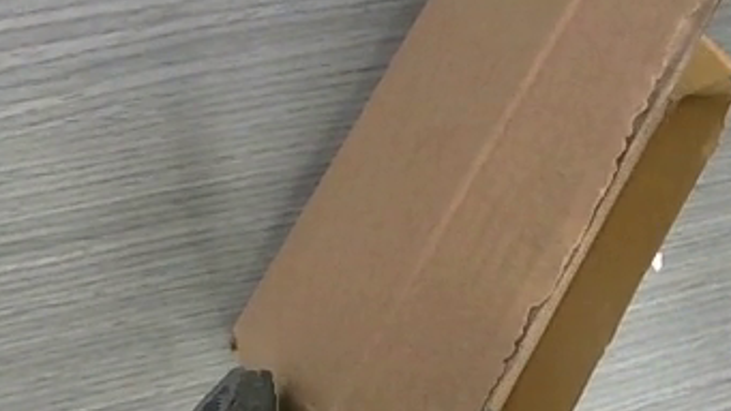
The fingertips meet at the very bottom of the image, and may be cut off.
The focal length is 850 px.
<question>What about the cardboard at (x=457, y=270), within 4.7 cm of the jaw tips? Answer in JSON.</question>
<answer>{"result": true}</answer>
